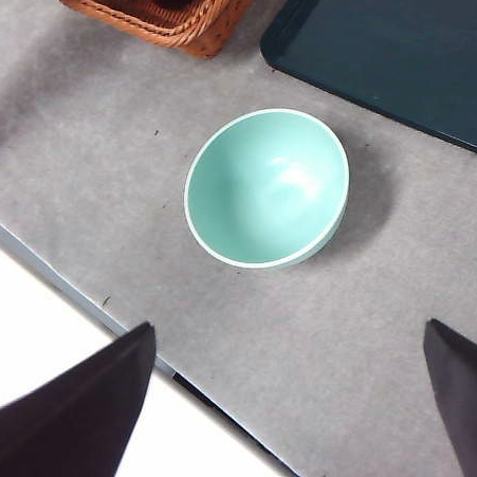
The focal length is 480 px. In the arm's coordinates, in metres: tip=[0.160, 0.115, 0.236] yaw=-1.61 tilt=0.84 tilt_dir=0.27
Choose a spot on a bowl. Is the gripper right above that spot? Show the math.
Bowl: pixel (265, 186)
Going straight down, the gripper lands at: (393, 396)
Error right in the picture ≈ -0.087 m
Error up in the picture ≈ 0.160 m
Picture right, in the arm's axes = (cos(yaw), sin(yaw)) = (cos(-1.61), sin(-1.61)) = (-0.039, -0.999)
Picture up, in the arm's axes = (-sin(yaw), cos(yaw)) = (0.999, -0.039)
Move = error right × picture right + error up × picture up = -0.087 × (-0.039, -0.999) + 0.160 × (0.999, -0.039) = (0.163, 0.081) m
New position = tip + move = (0.160, 0.115) + (0.163, 0.081) = (0.323, 0.196) m
Distance to move = √(0.163² + 0.081²) = 0.182 m
Lined up (within 0.02 m)? 0.182 ≥ 0.02, so no
